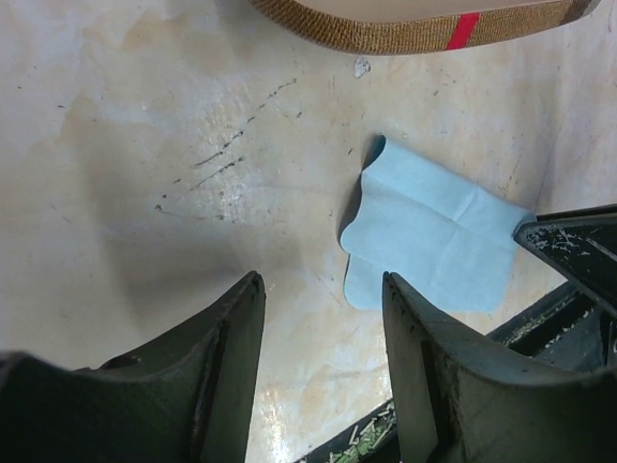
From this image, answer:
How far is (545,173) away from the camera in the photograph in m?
0.268

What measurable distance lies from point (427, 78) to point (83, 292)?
0.165m

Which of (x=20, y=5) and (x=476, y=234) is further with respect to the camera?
(x=476, y=234)

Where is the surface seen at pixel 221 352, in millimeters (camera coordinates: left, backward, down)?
(18, -89, 25)

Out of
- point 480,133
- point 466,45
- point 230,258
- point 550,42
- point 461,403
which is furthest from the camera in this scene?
point 550,42

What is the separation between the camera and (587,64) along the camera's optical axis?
10.82 inches

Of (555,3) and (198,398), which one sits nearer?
(198,398)

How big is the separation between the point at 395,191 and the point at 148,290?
0.114 m

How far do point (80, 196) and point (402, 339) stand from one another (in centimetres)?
9.9

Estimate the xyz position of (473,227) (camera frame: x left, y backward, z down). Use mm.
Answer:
(-93, -232, -2)

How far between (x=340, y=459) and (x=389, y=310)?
0.138 m

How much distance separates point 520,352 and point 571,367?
0.080 m

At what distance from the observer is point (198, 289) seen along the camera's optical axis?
147 mm

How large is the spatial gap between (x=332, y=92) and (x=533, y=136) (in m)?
0.157

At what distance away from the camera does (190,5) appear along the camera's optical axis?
0.129 m

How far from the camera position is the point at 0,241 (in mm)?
113

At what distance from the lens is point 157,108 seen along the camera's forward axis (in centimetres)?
12.9

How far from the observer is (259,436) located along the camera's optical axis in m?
0.174

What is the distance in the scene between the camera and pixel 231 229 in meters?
0.150

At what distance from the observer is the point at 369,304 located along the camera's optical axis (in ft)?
0.642

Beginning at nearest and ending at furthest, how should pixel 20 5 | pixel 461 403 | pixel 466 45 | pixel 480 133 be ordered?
1. pixel 461 403
2. pixel 20 5
3. pixel 466 45
4. pixel 480 133

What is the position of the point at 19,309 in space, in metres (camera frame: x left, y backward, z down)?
(0.081, -0.118, 0.022)

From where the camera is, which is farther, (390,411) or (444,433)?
(390,411)
